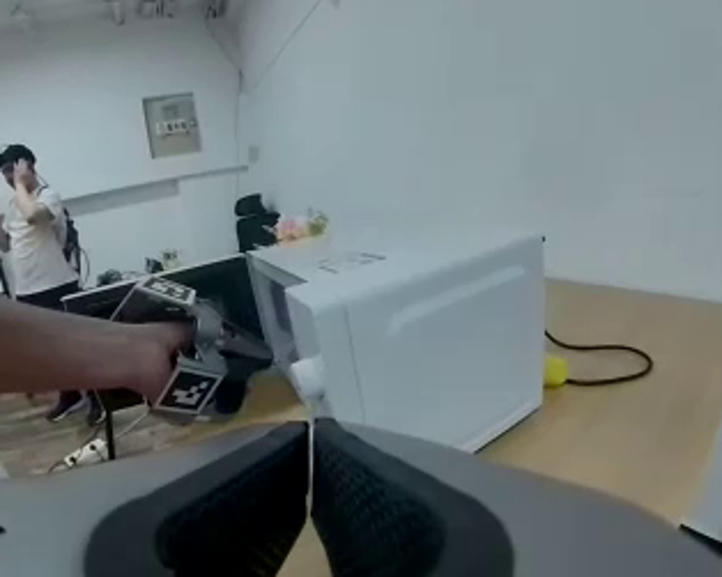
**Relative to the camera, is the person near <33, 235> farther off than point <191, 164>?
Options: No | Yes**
No

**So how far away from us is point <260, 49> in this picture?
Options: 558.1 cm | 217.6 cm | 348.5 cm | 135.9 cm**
217.6 cm

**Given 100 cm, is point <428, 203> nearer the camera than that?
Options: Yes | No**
No

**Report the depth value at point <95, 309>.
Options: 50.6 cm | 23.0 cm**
50.6 cm

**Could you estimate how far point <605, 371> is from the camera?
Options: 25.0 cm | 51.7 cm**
51.7 cm

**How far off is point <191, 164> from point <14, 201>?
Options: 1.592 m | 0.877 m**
1.592 m

